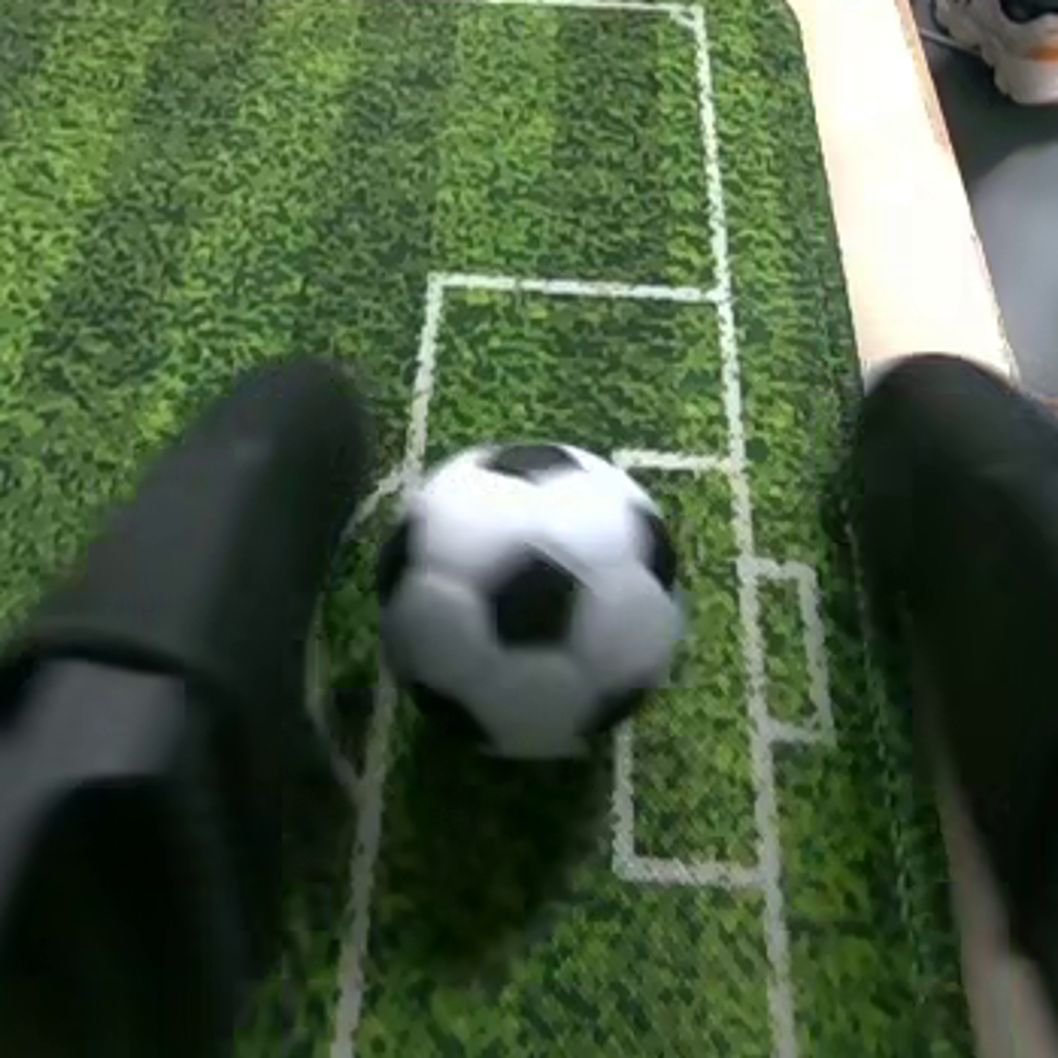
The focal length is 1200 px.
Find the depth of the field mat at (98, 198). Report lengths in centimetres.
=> 13.5
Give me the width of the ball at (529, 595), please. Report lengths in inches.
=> 0.9
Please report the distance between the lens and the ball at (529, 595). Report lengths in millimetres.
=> 89
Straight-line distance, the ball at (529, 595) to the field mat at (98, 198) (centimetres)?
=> 7.5
